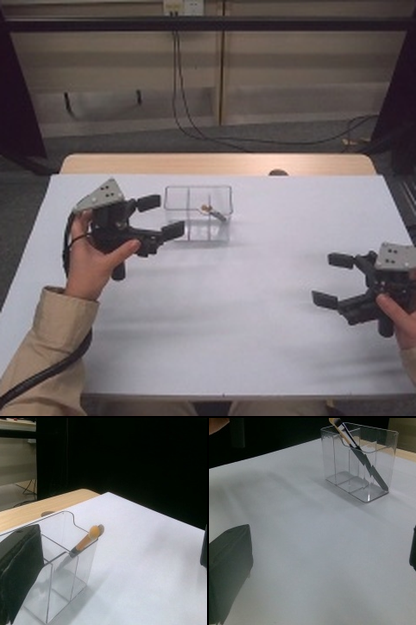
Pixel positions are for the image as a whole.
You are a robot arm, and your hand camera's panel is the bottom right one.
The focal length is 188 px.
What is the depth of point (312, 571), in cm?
21.6
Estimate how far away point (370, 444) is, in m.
0.32
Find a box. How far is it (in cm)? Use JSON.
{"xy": [358, 460], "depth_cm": 28.2}
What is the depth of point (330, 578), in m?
0.21
